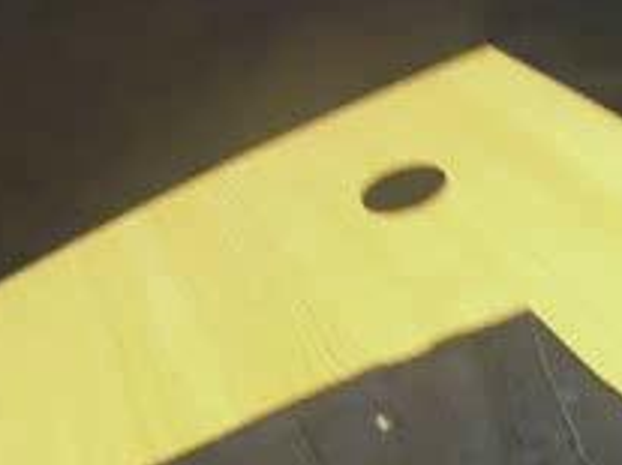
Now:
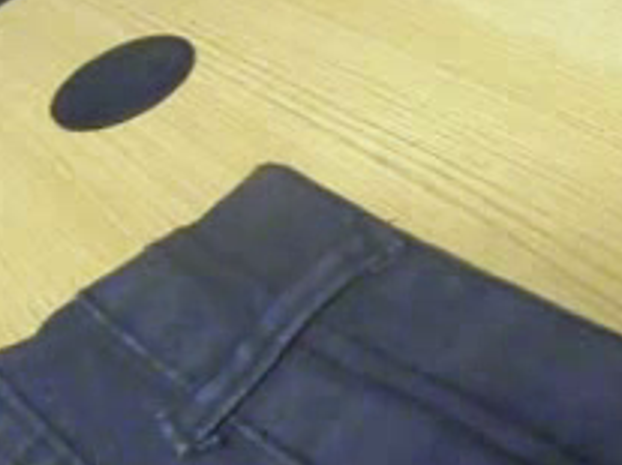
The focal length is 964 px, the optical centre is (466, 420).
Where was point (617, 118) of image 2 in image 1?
out of view
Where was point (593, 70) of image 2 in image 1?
out of view
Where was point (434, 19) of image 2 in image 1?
[584, 175]
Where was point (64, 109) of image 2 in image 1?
[366, 194]
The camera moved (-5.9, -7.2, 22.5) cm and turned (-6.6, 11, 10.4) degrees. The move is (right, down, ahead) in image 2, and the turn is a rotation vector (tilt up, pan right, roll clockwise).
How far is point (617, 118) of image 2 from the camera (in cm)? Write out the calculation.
Same point in image 1: out of view, so can't triangulate
Depth by eye ~ 25.3 cm
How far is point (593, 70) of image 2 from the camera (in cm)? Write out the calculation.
Same point in image 1: out of view, so can't triangulate
Depth by eye ~ 26.6 cm
